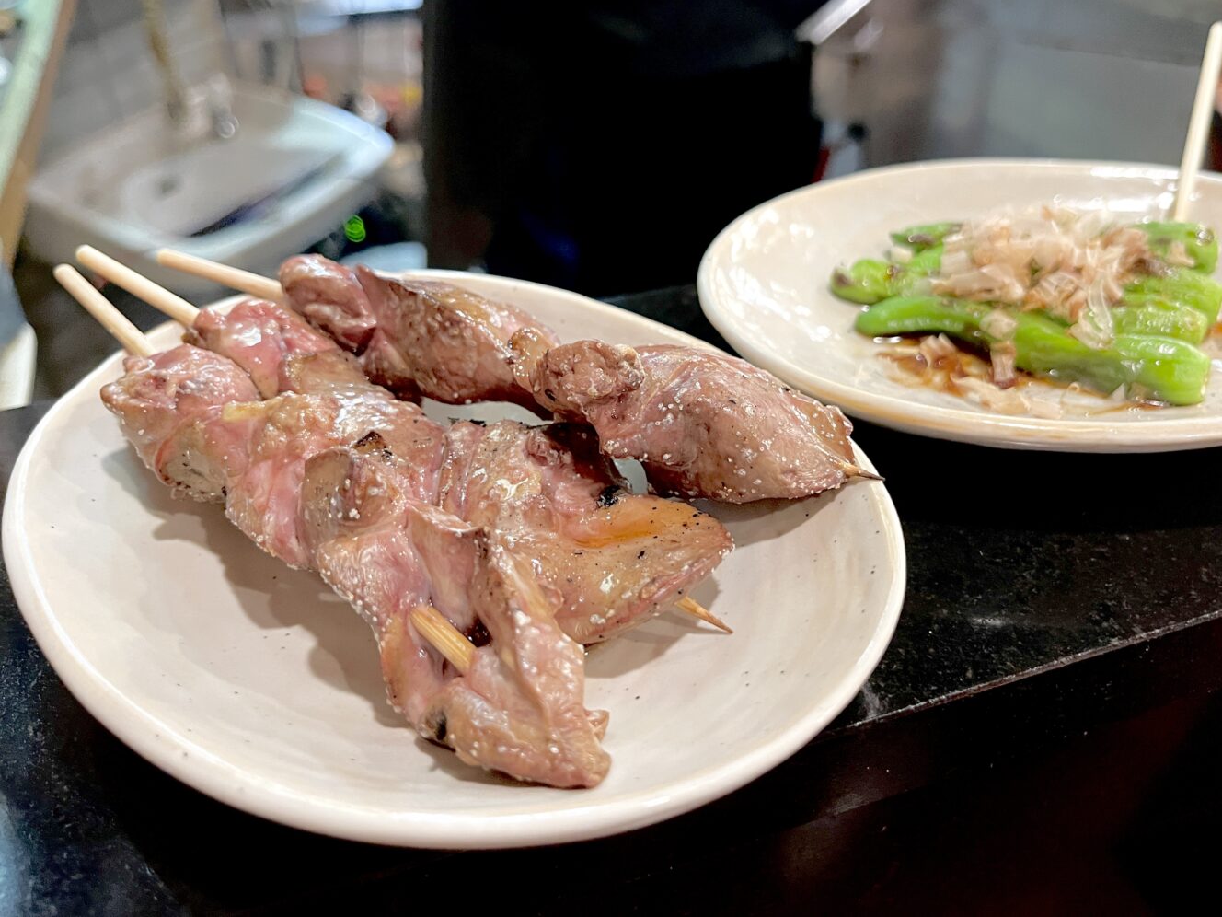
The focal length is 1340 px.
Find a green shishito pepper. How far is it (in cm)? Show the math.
Location: (1054, 348)
Edge pixels: (866, 309), (1205, 381)
Span in the image = √((1205 − 866)² + (381 − 309)²) = 347 px
Real span ≈ 8.0 cm
Distance from the camera = focal length × real span / span in the image = 1340 × 8.0 / 347 = 30.9 cm
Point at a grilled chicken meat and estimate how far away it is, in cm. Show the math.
Location: (479, 482)
Edge pixels: (193, 337), (695, 582)
Span in the image = √((695 − 193)² + (582 − 337)²) = 559 px
Real span ≈ 9.9 cm
Distance from the camera = focal length × real span / span in the image = 1340 × 9.9 / 559 = 23.7 cm
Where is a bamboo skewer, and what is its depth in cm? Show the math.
Location: (276, 295)
Edge pixels: (83, 246), (723, 621)
Span in the image = √((723 − 83)² + (621 − 246)²) = 742 px
Real span ≈ 15.8 cm
Distance from the camera = focal length × real span / span in the image = 1340 × 15.8 / 742 = 28.5 cm
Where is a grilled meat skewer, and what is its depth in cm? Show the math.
Location: (628, 387)
Edge pixels: (159, 254), (871, 475)
Span in the image = √((871 − 159)² + (475 − 254)²) = 746 px
Real span ≈ 13.5 cm
Distance from the camera = focal length × real span / span in the image = 1340 × 13.5 / 746 = 24.2 cm
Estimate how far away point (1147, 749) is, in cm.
30.0
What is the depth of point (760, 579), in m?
0.246
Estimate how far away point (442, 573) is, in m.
0.219
